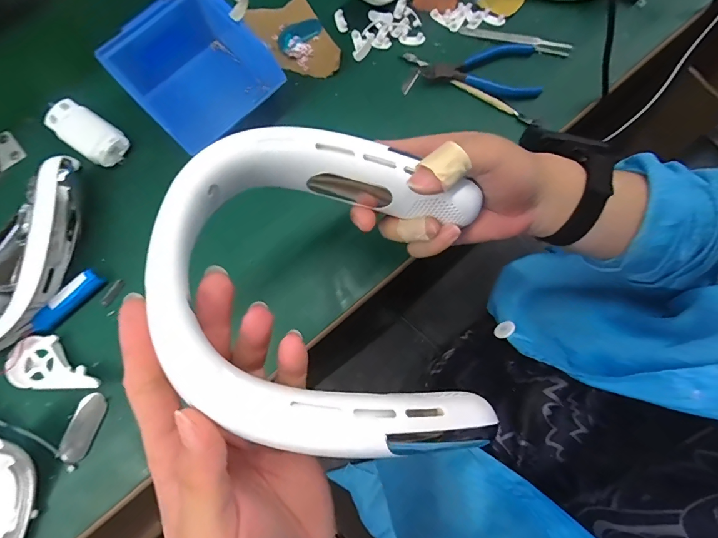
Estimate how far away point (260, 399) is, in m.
0.20
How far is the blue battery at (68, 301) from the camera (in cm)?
33.9
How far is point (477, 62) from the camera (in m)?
0.38
